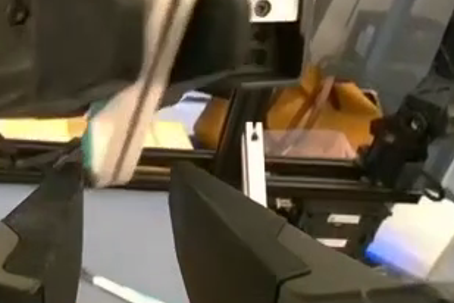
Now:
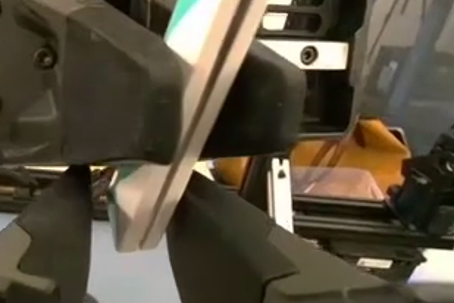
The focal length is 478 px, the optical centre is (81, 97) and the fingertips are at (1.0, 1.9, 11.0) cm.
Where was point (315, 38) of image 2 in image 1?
out of view
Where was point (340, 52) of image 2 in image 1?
[291, 4]
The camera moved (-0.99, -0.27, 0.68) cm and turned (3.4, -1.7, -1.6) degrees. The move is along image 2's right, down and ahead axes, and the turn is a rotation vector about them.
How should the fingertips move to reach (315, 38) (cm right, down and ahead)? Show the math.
Same point in image 1: out of view, so can't triangulate
Depth ≈ 15.8 cm
Right of the camera = (x - centre x) * depth / focal length = (315 - 81) * 15.8 / 478 = 7.7 cm
Down from the camera = (y - centre y) * depth / focal length = (38 - 97) * 15.8 / 478 = -2.0 cm
From the fingertips = (right, down, depth) - fingertips = (7.7, -2.0, 15.8) - (1.0, 1.9, 11.0) = (6.7, -3.9, 4.8) cm
Between the fingers? no
